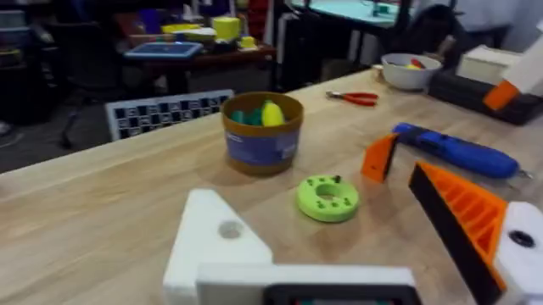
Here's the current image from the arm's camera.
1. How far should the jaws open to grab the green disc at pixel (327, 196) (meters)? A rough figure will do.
0.09
